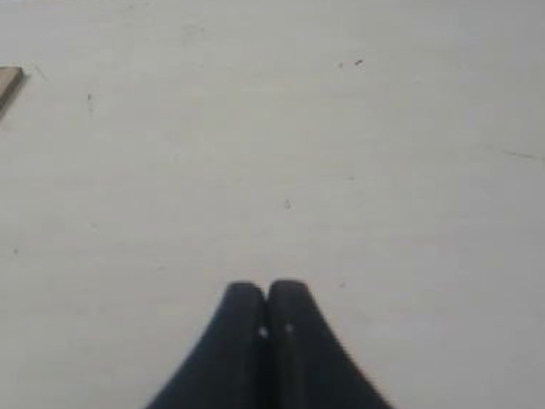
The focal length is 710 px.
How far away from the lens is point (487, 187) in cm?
41.1

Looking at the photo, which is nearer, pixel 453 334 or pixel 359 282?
pixel 453 334

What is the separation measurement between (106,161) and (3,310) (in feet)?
0.398

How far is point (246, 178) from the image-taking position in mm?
428

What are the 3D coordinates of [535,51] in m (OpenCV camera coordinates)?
(0.194, -0.113, 0.521)

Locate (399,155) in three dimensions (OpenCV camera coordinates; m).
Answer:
(0.078, -0.030, 0.437)

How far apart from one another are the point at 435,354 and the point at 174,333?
12.1cm

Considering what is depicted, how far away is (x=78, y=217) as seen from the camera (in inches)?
16.09

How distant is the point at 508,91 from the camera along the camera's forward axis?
48.4cm

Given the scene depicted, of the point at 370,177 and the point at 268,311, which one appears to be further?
the point at 370,177

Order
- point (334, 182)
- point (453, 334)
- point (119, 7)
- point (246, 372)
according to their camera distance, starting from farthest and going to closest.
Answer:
point (119, 7) > point (334, 182) > point (453, 334) > point (246, 372)

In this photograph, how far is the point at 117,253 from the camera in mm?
385

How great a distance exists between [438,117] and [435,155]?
0.135 ft

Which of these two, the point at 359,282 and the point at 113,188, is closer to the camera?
the point at 359,282

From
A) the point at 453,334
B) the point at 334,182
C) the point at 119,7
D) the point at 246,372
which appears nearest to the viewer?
the point at 246,372

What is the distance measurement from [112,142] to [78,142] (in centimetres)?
2.2

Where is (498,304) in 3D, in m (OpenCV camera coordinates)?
(0.108, 0.047, 0.347)

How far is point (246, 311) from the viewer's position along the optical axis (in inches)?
4.10

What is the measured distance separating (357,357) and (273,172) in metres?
0.140

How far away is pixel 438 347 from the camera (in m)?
0.330

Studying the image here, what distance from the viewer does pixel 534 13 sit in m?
0.567

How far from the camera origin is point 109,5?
2.042ft

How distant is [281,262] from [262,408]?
0.281m
